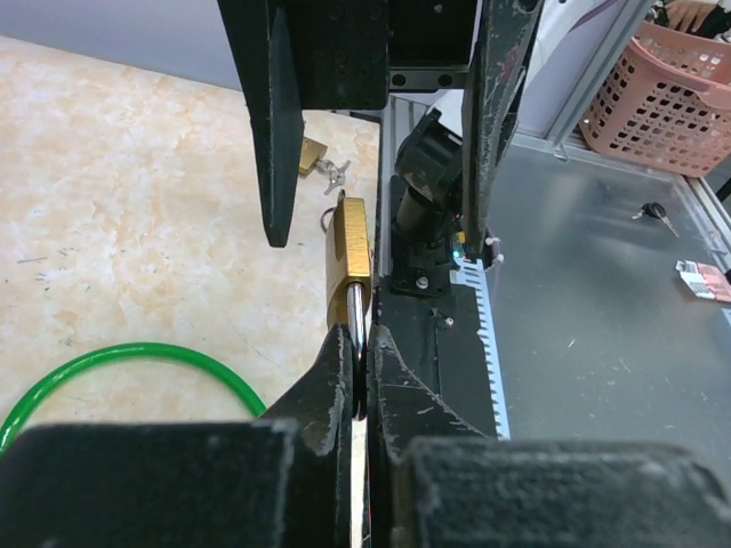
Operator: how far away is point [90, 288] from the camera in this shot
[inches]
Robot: 17.9 inches
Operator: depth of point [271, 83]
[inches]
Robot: 6.3 inches
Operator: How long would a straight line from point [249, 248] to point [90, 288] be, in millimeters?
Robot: 158 millimeters
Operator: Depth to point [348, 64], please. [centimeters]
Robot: 19.8 centimeters
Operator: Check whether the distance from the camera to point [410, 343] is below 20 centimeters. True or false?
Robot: false
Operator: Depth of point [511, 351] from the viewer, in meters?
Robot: 0.522 meters
